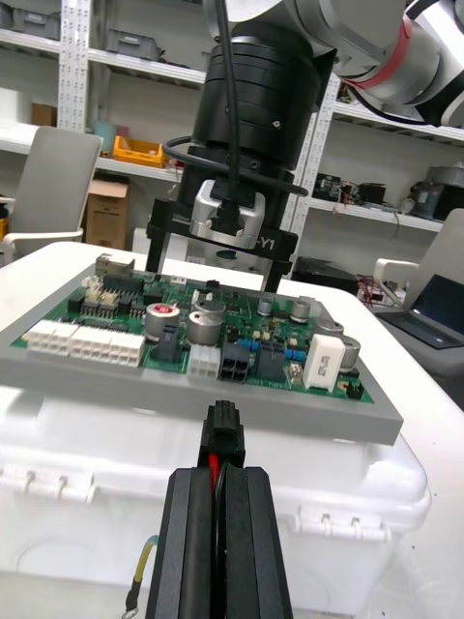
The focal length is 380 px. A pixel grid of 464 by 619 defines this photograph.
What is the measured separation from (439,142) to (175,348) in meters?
3.178

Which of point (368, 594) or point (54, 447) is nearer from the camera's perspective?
point (54, 447)

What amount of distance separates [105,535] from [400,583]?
19.8cm

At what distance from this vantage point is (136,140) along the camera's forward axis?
94.82 inches

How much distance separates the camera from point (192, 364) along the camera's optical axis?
175mm

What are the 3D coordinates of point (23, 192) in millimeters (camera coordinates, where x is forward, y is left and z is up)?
(1288, 702, 394)

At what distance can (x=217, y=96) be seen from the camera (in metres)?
0.276

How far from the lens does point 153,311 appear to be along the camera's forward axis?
20.0cm

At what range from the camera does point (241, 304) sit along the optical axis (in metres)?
0.285

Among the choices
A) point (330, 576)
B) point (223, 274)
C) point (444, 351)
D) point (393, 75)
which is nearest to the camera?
point (330, 576)

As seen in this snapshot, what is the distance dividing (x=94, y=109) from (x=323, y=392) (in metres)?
2.601

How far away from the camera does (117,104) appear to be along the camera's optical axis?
7.984ft

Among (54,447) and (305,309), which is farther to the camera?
(305,309)

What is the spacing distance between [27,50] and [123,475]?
2688 mm

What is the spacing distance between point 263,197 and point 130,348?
13.2 centimetres

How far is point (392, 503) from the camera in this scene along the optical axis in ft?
0.619

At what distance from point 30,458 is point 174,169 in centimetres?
231.3

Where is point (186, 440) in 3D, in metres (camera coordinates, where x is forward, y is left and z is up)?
(0.181, 0.020, -0.063)

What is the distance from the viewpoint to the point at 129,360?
0.572 ft

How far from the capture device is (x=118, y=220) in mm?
2360

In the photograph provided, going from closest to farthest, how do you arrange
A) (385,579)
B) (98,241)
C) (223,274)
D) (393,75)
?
(385,579) → (393,75) → (223,274) → (98,241)

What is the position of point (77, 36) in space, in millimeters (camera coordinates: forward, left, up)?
(1990, 801, 1444)

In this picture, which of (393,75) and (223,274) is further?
(223,274)
